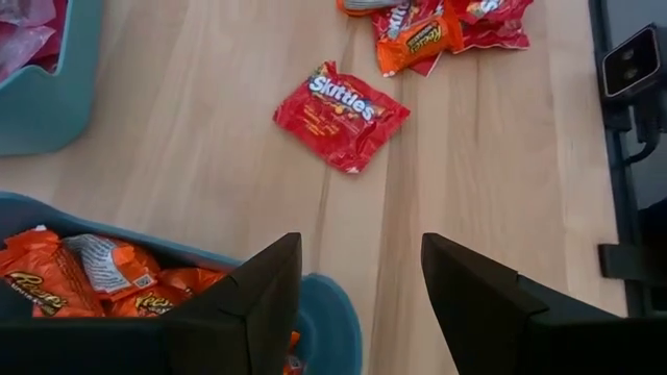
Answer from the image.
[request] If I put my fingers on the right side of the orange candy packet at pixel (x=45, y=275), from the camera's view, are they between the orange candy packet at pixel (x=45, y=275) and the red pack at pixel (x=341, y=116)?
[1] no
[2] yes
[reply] 2
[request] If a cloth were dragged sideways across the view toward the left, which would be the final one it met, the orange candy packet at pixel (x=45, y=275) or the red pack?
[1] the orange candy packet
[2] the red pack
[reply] 1
